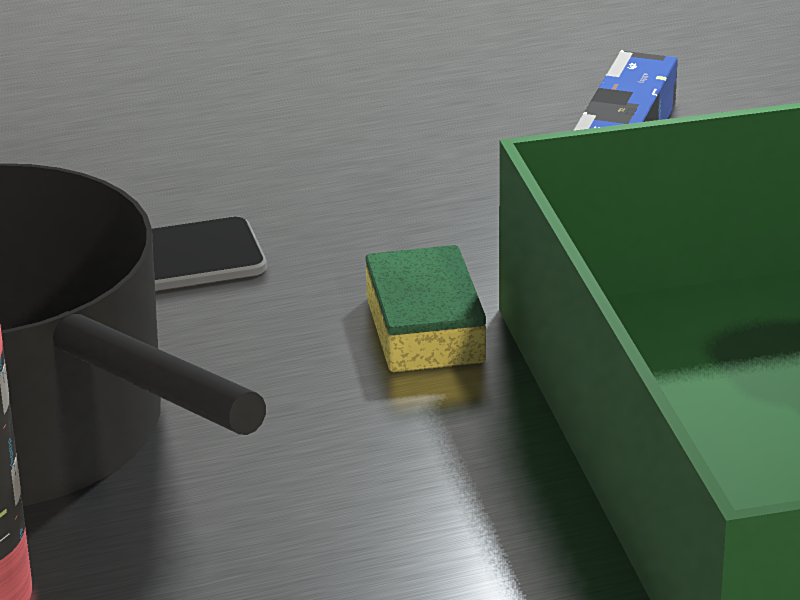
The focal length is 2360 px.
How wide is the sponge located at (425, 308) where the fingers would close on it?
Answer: Approximately 0.2ft.
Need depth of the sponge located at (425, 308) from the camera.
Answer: Approximately 4.7ft.
